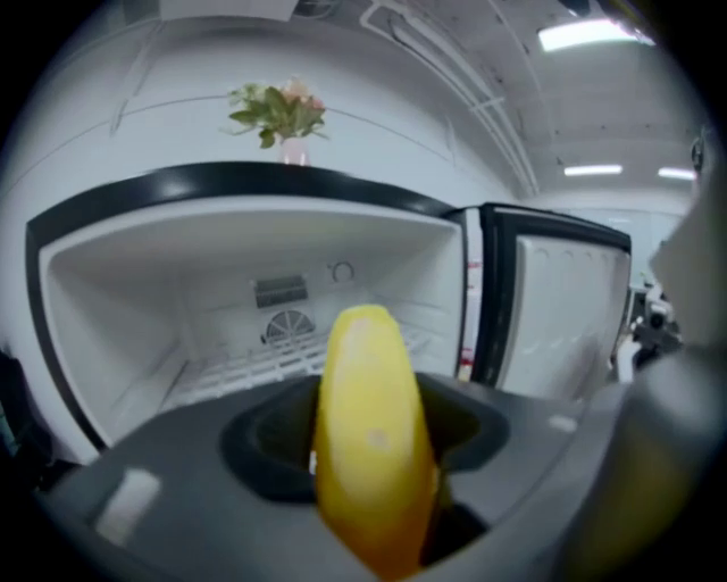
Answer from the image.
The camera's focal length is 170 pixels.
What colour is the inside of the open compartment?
White

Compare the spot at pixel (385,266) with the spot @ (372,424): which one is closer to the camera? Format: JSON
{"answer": "spot @ (372,424)"}

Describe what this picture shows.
A gripper holds a long yellow object in front of an open, empty freezer or fridge compartment with a white rack inside, and a vase of flowers stands on top.

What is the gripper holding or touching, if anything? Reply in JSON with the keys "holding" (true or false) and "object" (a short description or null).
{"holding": true, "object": "long yellow object with a rounded end"}

